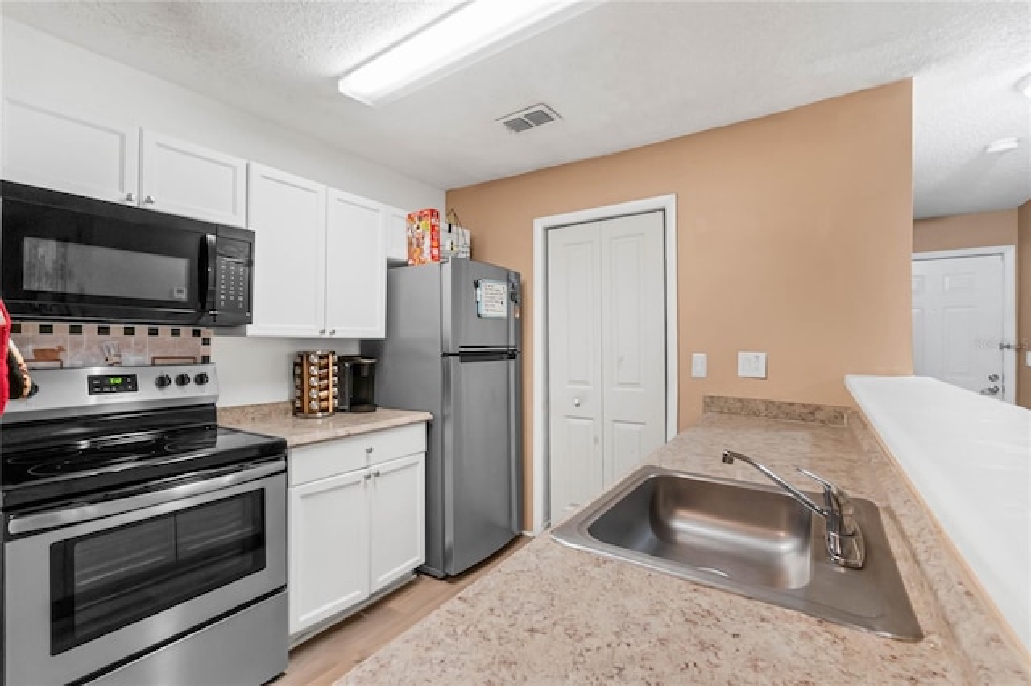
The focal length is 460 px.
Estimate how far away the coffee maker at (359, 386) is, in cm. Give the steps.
Edges: (356, 355), (356, 412)
Real size ≈ 31.0 cm
Size in the image = 412 − 355 = 57 px
Distance from the camera = focal length × real size ÷ size in the image = 460 × 31.0 ÷ 57 = 250.2 cm
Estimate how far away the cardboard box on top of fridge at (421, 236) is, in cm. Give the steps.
Edges: (422, 209), (424, 264)
Real size ≈ 31.6 cm
Size in the image = √((424 − 422)² + (264 − 209)²) = 55 px
Distance from the camera = focal length × real size ÷ size in the image = 460 × 31.6 ÷ 55 = 264.3 cm
